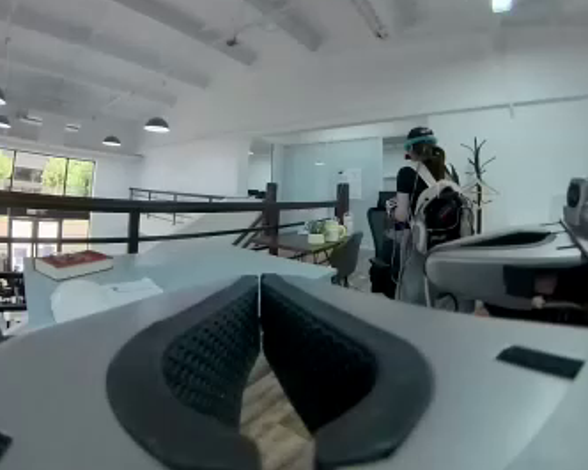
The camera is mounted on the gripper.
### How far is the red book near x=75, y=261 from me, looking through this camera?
I'd say 85.5 cm.

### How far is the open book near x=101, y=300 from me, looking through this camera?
I'd say 69.8 cm.

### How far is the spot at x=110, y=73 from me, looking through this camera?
I'd say 398.5 cm.

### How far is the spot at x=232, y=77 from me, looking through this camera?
I'd say 484.7 cm.

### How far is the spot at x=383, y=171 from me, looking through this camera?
I'd say 577.6 cm.

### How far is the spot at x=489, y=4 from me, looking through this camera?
I'd say 223.4 cm.

